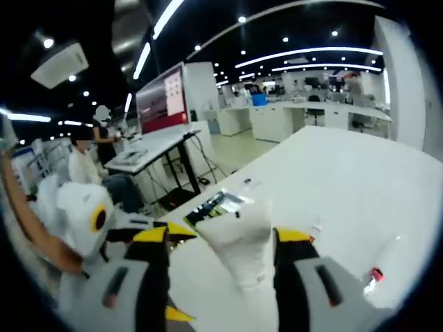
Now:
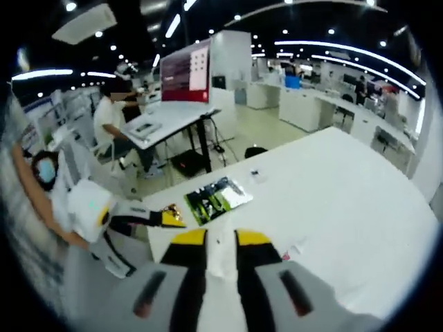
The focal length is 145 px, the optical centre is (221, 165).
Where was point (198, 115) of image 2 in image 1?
[181, 136]
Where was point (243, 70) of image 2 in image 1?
[211, 100]
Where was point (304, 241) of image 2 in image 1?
[319, 219]
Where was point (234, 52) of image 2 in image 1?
[199, 84]
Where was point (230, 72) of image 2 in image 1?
[200, 105]
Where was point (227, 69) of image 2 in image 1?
[196, 102]
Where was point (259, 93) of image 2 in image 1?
[230, 119]
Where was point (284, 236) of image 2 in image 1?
[299, 224]
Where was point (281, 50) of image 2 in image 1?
[242, 73]
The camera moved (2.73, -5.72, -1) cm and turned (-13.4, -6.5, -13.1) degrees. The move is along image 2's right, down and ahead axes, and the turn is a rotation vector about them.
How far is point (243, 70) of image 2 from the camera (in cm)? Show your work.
Same point in image 1: (211, 100)
Lens distortion: too large to triangulate
Estimated depth ≈ 328.3 cm
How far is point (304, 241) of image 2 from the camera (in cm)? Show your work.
Same point in image 1: (319, 219)
Lens distortion: too large to triangulate
Estimated depth ≈ 23.6 cm
